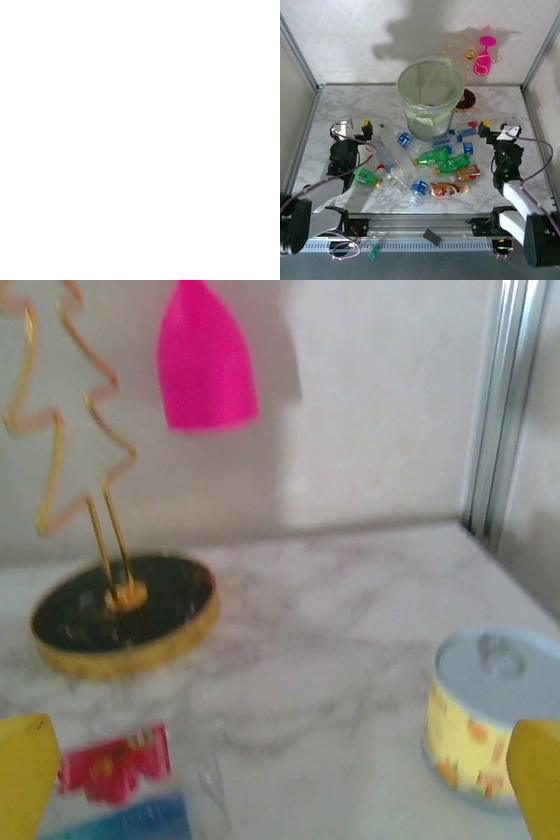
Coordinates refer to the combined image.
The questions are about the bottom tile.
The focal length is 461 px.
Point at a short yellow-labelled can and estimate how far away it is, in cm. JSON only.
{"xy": [504, 717], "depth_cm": 21.1}
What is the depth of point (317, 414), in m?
0.466
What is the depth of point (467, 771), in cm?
23.2
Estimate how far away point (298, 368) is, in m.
0.440
